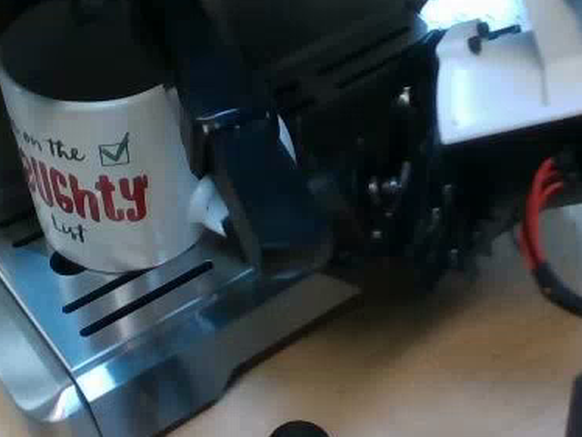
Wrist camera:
Taking depth into account, what's the distance between the table seen at (442, 436) and the surface at (16, 268), in meters? Format: JSON
Answer: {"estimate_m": 0.200}
Please determine how far apart the surface at (308, 374) and the surface at (542, 19) are. Report lengths in meters. Format: JSON
Answer: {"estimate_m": 0.206}
What's the camera depth reading for the surface at (308, 374), in meters? Format: JSON
Answer: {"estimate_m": 0.438}
How far apart are the surface at (58, 97) and the surface at (11, 218) in real space, point to point, in meters? Format: JSON
Answer: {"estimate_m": 0.104}
what's the real distance the surface at (148, 400) to the surface at (171, 409)
Report lengths in meters. Format: JSON
Answer: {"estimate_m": 0.016}
